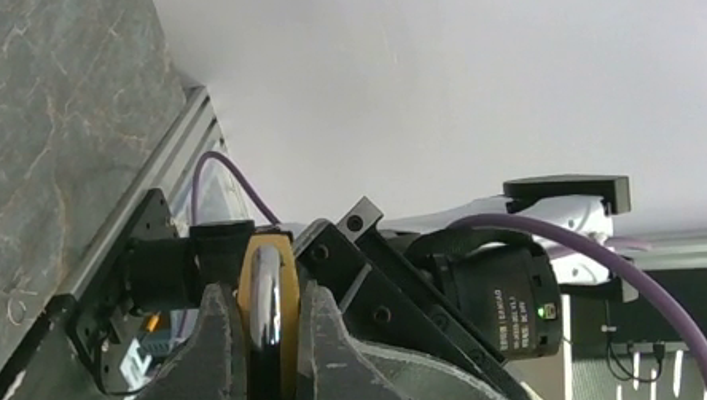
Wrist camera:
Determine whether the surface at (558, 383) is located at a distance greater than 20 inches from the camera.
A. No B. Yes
B
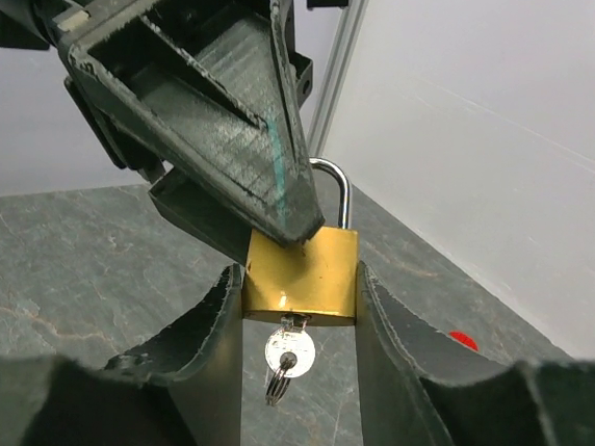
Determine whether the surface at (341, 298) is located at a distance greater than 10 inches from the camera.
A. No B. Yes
A
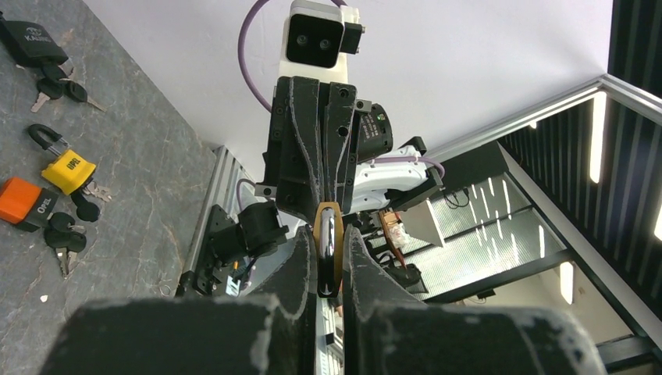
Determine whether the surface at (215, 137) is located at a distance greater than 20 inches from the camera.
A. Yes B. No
A
